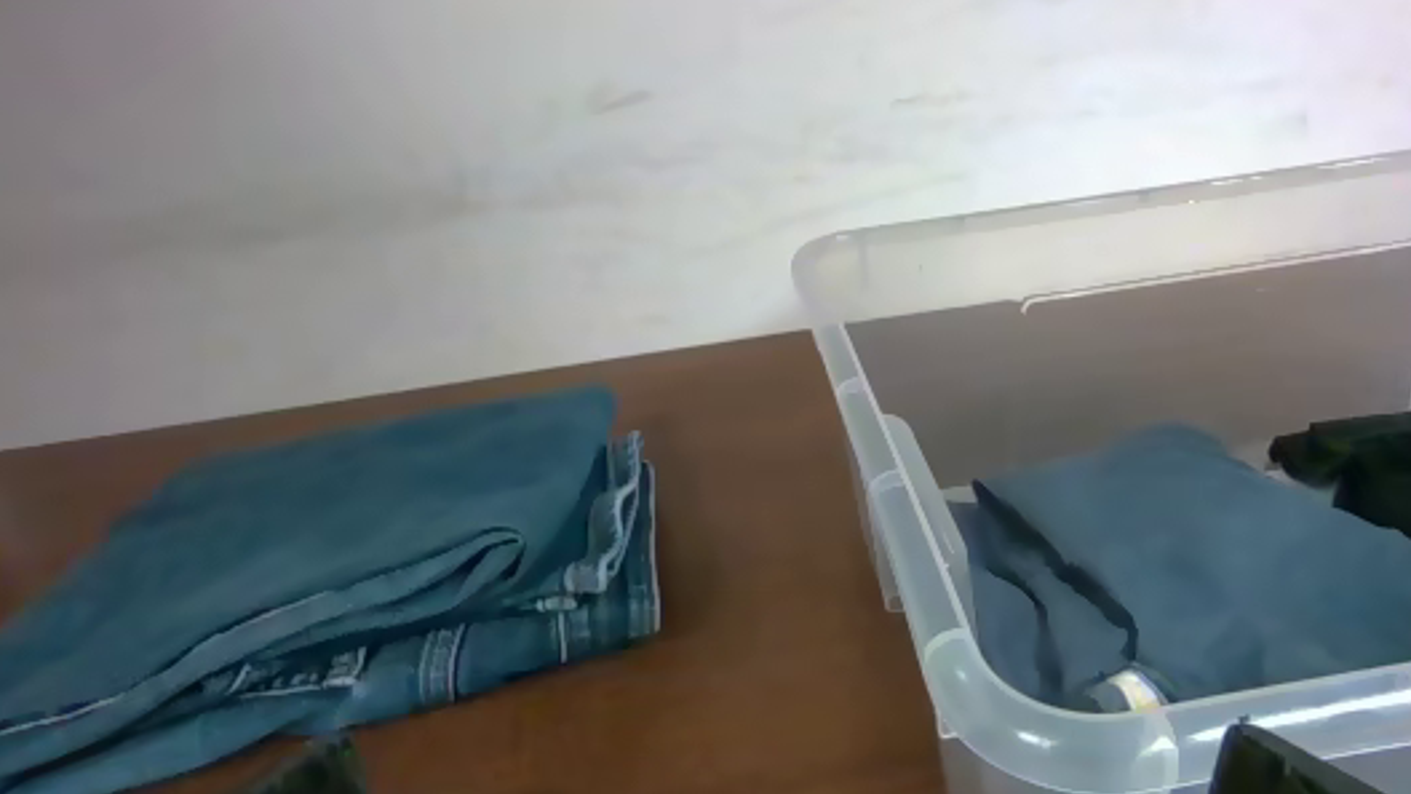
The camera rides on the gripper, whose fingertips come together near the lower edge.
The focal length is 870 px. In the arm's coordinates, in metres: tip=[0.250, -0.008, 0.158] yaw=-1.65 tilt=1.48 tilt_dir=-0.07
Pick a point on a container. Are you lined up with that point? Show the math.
Container: at (1008, 709)
Going straight down, the gripper lands: below the picture
Offset right in the picture ≈ 0.034 m
Offset up in the picture ≈ 0.044 m
Picture right, in the arm's axes = (cos(yaw), sin(yaw)) = (cos(-1.65), sin(-1.65)) = (-0.079, -0.997)
Picture up, in the arm's axes = (-sin(yaw), cos(yaw)) = (0.997, -0.079)
Move = offset right * picture right + offset up * picture up = 0.034 * (-0.079, -0.997) + 0.044 * (0.997, -0.079) = (0.041, -0.037) m
New position = tip + move = (0.250, -0.008) + (0.041, -0.037) = (0.291, -0.045) m
Distance to move = sqrt(0.041^2 + (-0.037)^2) = 0.055 m
Lined up (within 0.02 m)? 0.055 >= 0.02, so no
